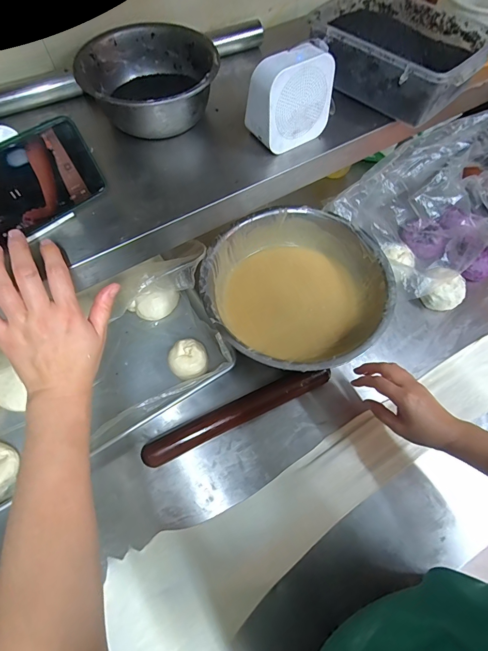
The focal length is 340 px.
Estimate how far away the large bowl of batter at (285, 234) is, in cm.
61.7
